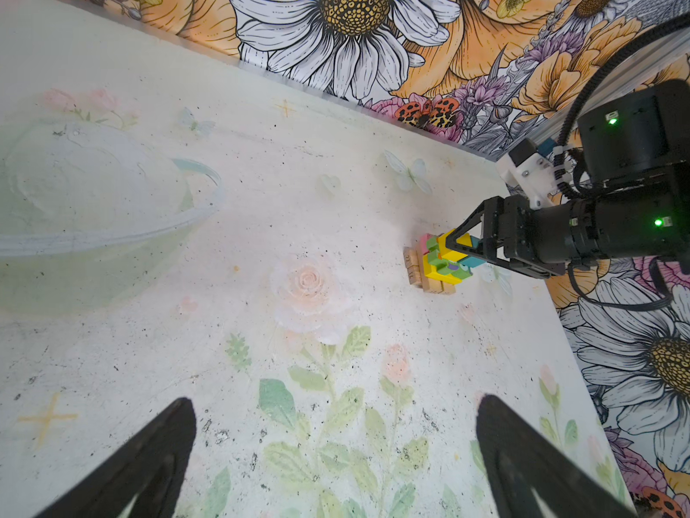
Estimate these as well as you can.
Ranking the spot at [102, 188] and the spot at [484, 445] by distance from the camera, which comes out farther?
The spot at [102, 188]
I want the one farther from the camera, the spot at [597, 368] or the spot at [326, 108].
The spot at [597, 368]
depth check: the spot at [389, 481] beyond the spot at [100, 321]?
Yes
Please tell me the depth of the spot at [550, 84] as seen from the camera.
61.0cm
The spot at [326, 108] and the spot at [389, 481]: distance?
51.0cm
